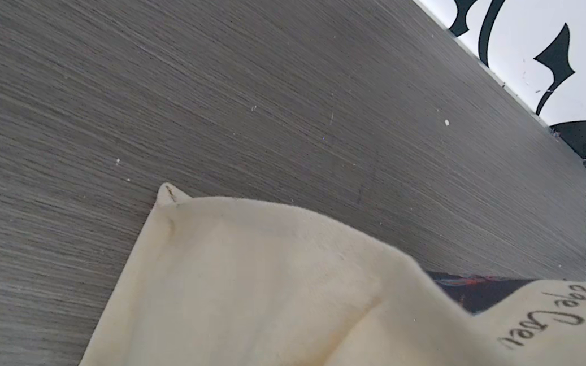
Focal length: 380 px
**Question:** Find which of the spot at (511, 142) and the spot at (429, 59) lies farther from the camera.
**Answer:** The spot at (511, 142).

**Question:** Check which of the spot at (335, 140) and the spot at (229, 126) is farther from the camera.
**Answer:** The spot at (335, 140).

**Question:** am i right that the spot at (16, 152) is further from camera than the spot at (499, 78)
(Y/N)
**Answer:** N.

